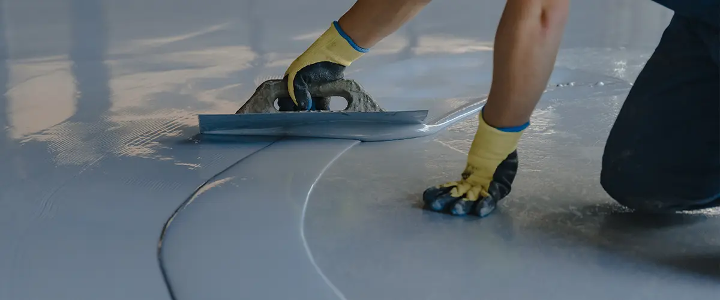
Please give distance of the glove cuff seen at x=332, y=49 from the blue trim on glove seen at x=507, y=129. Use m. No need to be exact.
0.6m

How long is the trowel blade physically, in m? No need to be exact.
0.5m

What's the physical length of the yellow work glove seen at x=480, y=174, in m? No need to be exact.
0.2m

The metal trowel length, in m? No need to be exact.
0.5m

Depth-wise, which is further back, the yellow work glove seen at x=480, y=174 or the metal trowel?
the metal trowel

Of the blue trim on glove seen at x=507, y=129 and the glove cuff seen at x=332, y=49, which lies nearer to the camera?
the blue trim on glove

